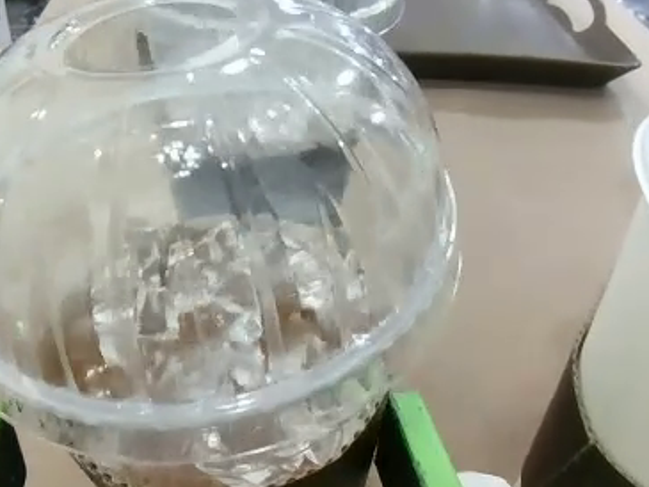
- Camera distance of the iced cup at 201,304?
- Roughly 0.074 metres from the viewpoint.
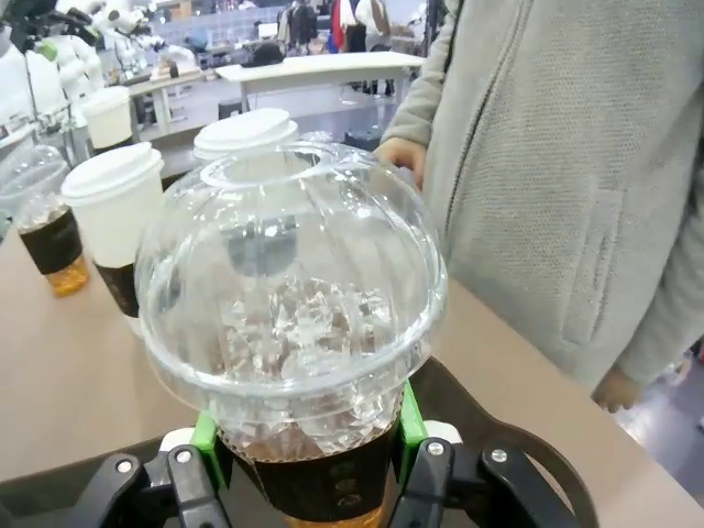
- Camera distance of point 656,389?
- Roughly 1.225 metres from the viewpoint.
